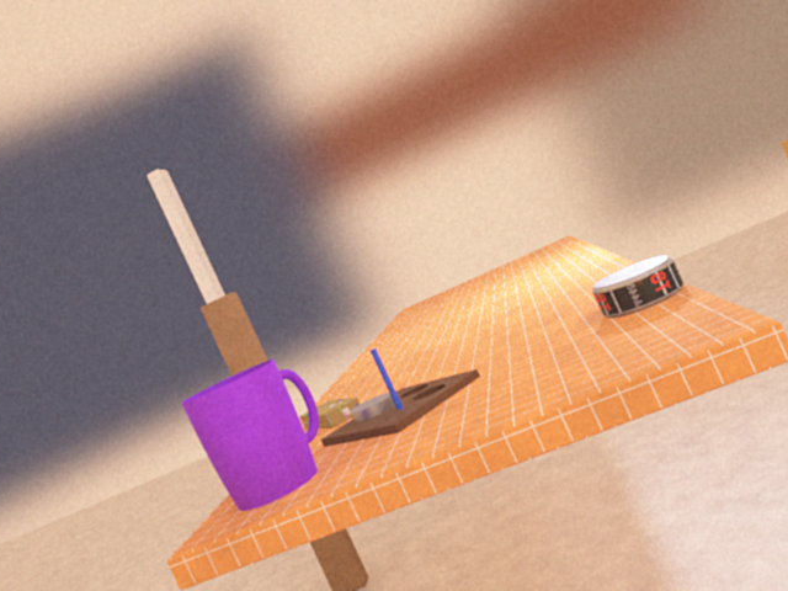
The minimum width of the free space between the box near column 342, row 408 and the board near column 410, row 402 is 4.8 centimeters.
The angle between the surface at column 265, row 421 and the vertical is 2 degrees.
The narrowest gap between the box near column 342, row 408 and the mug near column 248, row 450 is 13.3 centimeters.
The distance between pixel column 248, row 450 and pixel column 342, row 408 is 25.1 centimeters.
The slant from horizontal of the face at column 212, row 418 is 89 degrees.
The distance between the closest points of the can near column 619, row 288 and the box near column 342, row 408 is 29.4 centimeters.
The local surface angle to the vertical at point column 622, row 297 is 0 degrees.
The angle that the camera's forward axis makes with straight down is 87 degrees.
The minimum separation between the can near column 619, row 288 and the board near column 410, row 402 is 14.2 centimeters.
